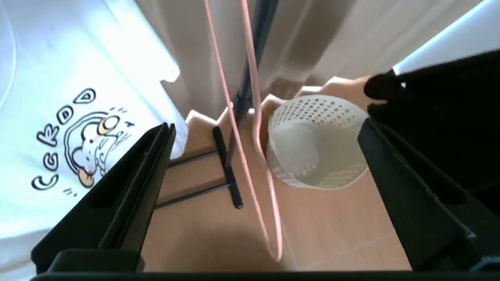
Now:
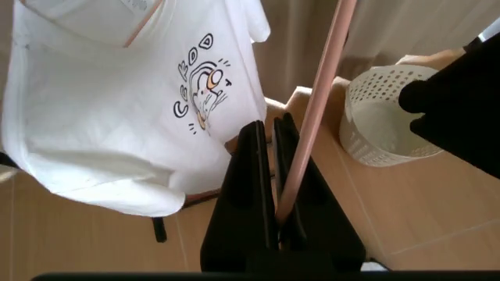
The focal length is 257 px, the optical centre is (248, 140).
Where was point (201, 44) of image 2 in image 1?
[77, 100]
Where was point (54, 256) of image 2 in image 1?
out of view
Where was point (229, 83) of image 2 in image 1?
[131, 125]
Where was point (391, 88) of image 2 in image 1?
[316, 113]
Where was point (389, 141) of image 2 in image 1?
[312, 161]
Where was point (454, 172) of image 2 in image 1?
[364, 191]
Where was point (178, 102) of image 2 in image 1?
[39, 177]
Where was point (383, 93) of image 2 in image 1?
[310, 115]
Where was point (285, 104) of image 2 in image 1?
[216, 120]
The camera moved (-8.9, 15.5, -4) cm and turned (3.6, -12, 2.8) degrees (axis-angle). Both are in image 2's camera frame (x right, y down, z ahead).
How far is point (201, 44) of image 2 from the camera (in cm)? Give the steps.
Same point in image 1: (77, 100)
Lens distortion: small
Without the rotation = (77, 100) rotated by (-3.6, 12, -2.8) degrees = (146, 126)
Shift in y = 126 - 44 = 82 px
Pixels from centre = 126 - 140 = -14 px
Depth = (focal length * move down - pixels from centre * move ahead) / shift = (257 * 15.5 - (-14) * (-4)) / 82 = (3983.5 - 56) / 82 = 3927.5 / 82 = 47.9 cm
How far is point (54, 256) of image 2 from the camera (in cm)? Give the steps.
Same point in image 1: out of view, so can't triangulate
Estimated depth ~ 121.4 cm
